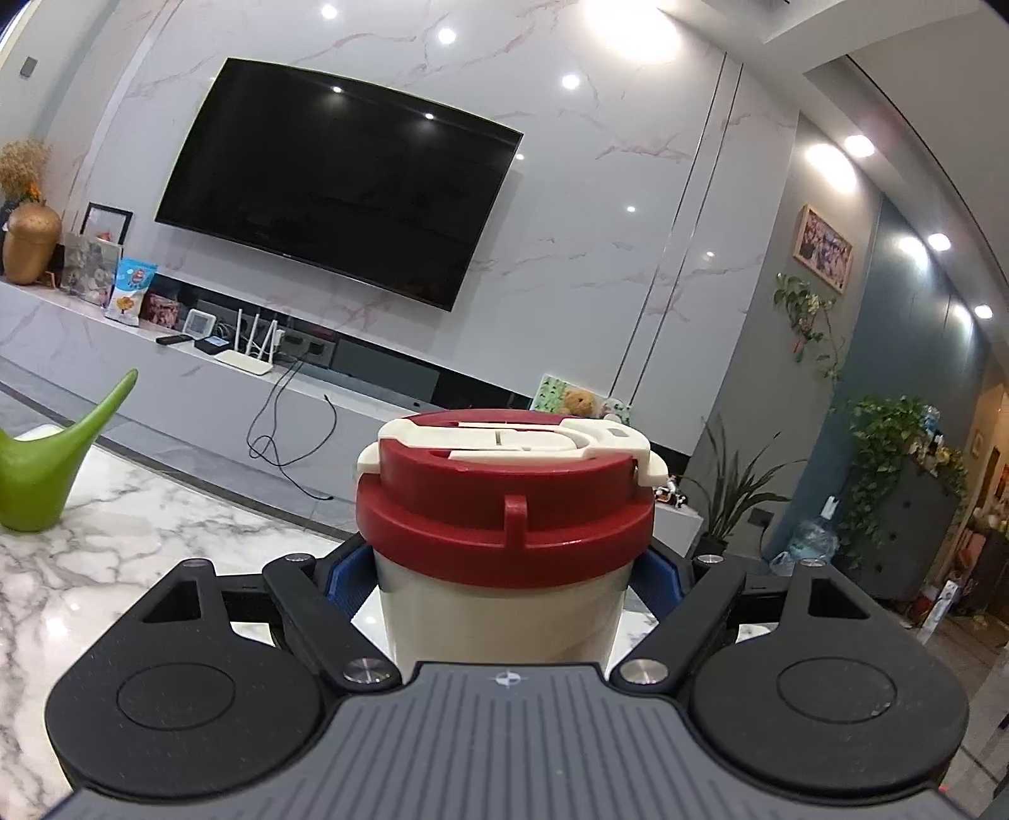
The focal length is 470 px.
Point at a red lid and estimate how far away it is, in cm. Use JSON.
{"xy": [481, 525], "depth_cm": 9.6}
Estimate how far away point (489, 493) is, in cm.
9.5
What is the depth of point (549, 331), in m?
1.665
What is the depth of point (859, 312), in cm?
191.2
